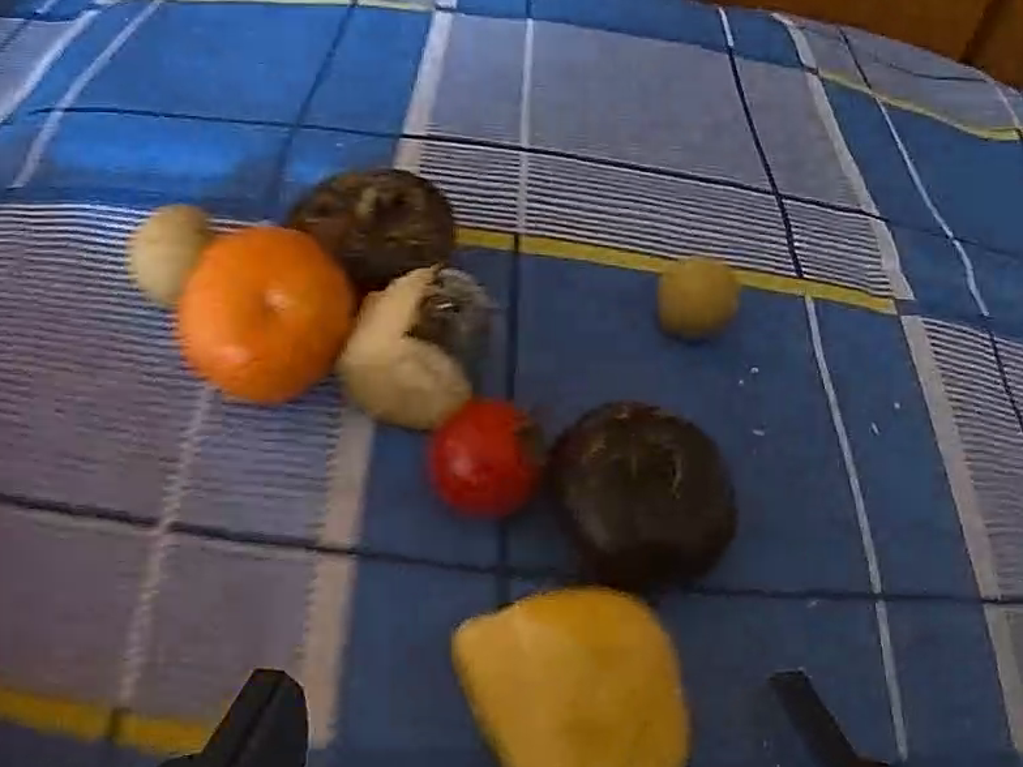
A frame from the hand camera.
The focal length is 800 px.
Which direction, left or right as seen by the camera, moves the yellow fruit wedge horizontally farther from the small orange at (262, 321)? right
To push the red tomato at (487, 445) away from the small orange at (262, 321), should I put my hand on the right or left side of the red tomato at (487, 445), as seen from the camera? left
